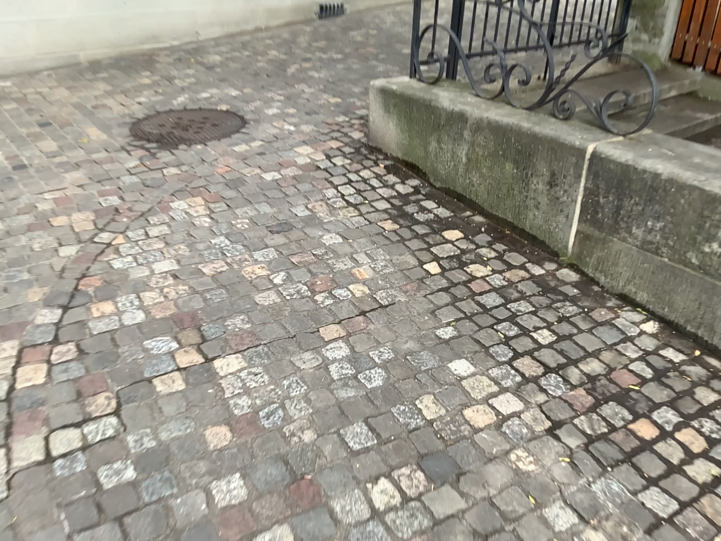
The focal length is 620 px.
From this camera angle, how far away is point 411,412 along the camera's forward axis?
1959mm

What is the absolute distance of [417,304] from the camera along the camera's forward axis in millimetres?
2494

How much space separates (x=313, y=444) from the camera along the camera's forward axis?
5.97ft

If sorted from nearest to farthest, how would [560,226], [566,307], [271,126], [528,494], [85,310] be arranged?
[528,494]
[85,310]
[566,307]
[560,226]
[271,126]

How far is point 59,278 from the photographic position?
8.23ft

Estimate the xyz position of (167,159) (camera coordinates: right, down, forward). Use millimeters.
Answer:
(-1147, -662, 3643)

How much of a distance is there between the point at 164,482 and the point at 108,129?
120 inches

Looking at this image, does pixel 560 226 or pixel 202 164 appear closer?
pixel 560 226

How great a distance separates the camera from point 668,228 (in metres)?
2.35

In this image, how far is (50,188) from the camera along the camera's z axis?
3241mm

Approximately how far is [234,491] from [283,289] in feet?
3.30

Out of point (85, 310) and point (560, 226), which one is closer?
point (85, 310)

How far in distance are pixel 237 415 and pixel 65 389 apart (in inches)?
22.2

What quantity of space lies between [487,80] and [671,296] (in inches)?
93.6

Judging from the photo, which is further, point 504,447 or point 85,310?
point 85,310

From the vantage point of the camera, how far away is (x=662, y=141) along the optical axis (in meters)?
2.62

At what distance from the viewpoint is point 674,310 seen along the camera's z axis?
242cm

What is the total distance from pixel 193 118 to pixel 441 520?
11.4 feet

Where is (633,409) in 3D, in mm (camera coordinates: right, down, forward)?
(894, 456, 2038)

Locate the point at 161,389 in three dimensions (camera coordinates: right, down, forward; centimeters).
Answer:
(-64, 38, 198)

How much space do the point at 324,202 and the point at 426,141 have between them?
683 millimetres

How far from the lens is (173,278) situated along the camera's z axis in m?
2.56

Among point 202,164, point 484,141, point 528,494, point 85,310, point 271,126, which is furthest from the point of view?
point 271,126
